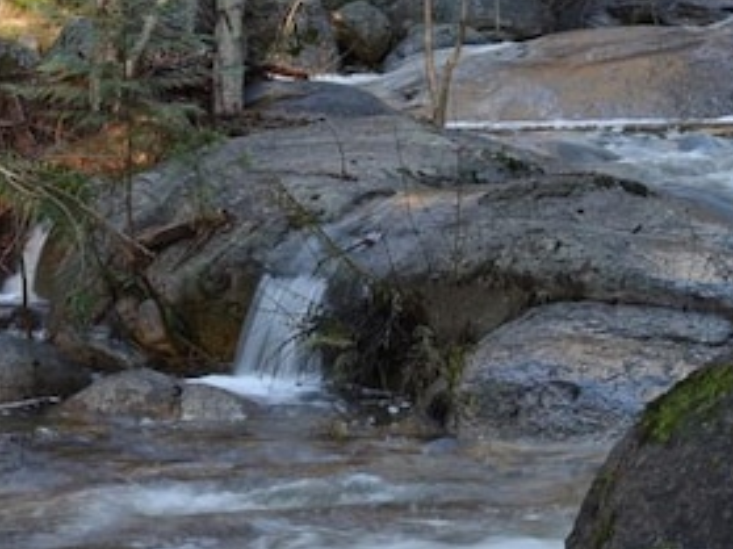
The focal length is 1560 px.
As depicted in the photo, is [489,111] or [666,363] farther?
[489,111]

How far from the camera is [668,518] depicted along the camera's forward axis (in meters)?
2.70

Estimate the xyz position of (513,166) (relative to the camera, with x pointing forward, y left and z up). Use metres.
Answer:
(9.68, -0.92, 0.67)

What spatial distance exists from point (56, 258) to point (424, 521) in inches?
188

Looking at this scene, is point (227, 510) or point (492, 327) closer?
point (227, 510)

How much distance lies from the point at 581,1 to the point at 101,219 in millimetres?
15727

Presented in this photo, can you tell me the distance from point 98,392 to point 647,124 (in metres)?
8.31

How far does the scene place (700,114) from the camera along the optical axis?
592 inches

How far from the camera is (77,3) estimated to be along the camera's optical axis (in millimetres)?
10875

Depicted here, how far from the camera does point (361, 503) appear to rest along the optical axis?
5.73 m

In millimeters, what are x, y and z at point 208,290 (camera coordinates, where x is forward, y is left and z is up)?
(8659, 853, -85)

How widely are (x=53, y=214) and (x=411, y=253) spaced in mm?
1845

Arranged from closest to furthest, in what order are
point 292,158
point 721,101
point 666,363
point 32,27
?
point 666,363, point 292,158, point 721,101, point 32,27

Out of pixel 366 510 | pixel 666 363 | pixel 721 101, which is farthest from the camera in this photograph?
pixel 721 101

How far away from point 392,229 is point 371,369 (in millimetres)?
788

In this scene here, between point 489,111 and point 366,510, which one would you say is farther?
point 489,111

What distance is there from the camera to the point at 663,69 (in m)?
15.7

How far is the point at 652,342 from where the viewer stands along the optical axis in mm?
6913

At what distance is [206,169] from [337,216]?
866mm

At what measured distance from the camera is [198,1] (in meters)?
14.3

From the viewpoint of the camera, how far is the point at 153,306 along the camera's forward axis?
877cm

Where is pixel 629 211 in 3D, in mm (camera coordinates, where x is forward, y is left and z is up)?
(8173, -1387, 333)

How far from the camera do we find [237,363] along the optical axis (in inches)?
334
